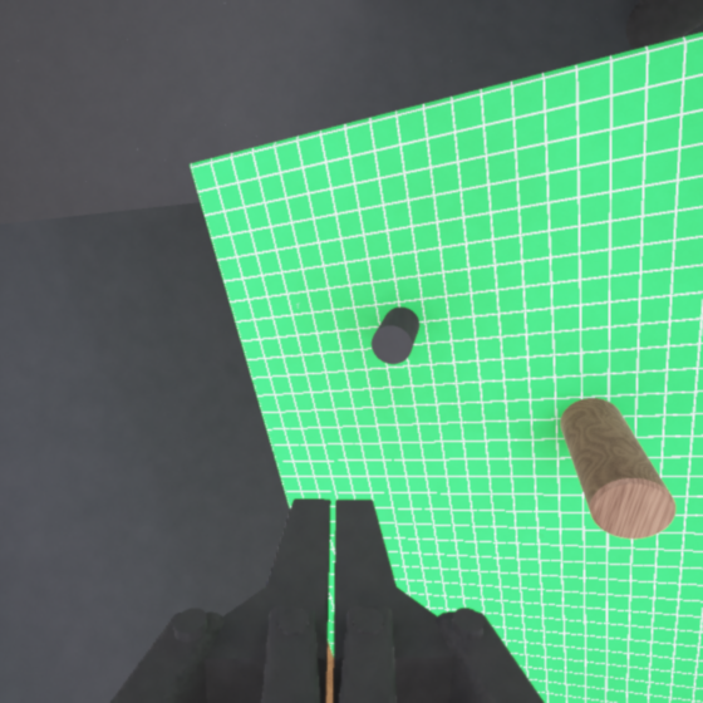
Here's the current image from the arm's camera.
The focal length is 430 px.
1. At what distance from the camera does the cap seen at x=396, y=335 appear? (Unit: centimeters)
19.7 centimeters
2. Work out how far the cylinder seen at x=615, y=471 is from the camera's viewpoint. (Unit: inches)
6.5 inches
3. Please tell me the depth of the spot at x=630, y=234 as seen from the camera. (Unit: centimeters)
18.7 centimeters
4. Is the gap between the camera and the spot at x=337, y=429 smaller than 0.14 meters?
no
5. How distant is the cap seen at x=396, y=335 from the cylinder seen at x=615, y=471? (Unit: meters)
0.101 meters
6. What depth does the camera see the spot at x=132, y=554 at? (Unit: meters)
0.566 meters
